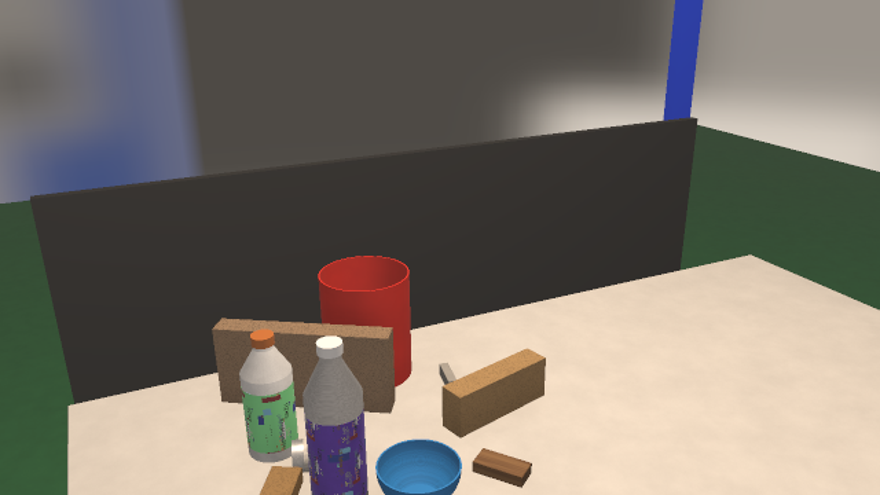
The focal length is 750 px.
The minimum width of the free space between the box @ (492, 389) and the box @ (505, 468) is 5 cm.
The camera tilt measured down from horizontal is 21 degrees.
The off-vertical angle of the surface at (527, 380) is 0 degrees.
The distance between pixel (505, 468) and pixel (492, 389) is 13 cm.
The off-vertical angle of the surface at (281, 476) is 90 degrees.
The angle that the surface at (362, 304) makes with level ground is 90 degrees.
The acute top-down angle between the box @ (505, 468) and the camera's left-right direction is 28 degrees.
